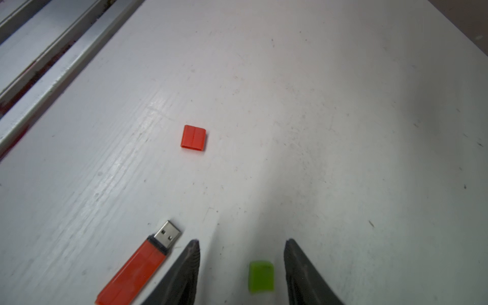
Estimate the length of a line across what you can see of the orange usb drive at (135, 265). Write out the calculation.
Real size ≈ 1.7 cm
Endpoints: (128, 259), (150, 277)
Size in the image = √((150 − 128)² + (277 − 259)²) = 28 px
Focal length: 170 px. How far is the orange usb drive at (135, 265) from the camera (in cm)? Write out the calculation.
Depth = focal length × real size / size in the image = 170 × 1.7 / 28 = 10.3 cm
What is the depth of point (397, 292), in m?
0.169
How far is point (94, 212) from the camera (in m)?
0.112
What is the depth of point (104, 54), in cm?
13.4
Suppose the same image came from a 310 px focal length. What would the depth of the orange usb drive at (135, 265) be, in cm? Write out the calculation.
Depth = focal length × real size / size in the image = 310 × 1.7 / 28 = 18.8 cm
